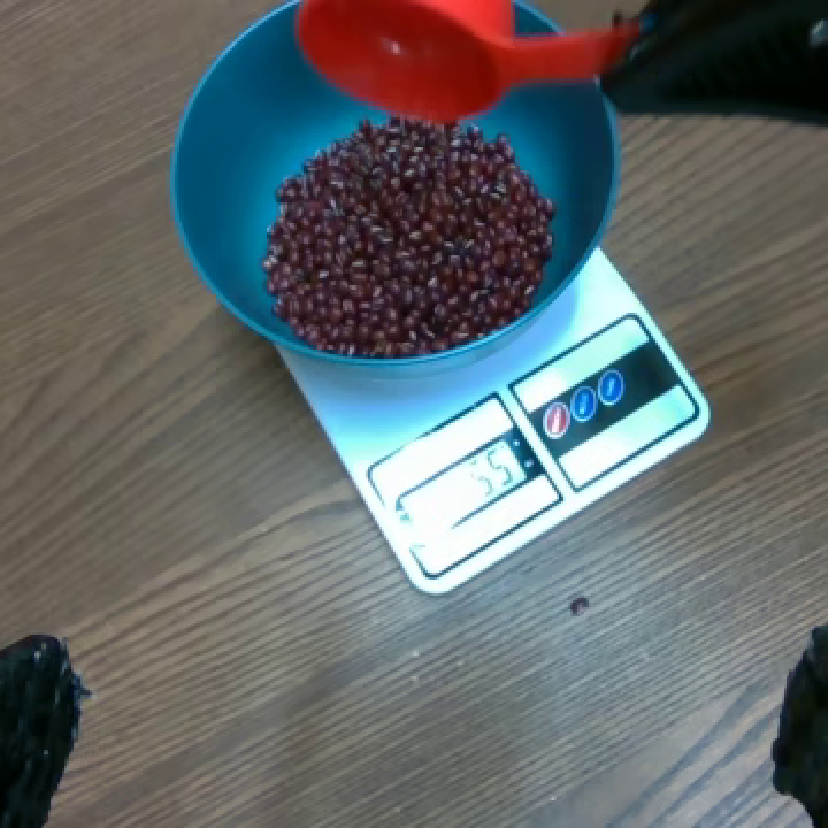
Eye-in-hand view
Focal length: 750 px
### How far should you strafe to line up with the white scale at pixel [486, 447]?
Around 2.1cm to the right.

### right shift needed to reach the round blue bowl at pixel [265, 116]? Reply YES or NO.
NO

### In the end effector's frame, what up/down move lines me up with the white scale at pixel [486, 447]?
It's 8.4cm down.

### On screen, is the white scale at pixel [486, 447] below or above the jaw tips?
In the photo, the white scale at pixel [486, 447] is above the jaw tips.

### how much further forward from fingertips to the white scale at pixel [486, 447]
About 21.7cm along the axis.

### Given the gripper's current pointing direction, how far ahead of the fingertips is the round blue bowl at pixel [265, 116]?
About 27.2cm.

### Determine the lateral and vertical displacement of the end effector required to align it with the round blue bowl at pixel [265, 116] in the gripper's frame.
Move 7.4cm to the left and 4.7cm up.

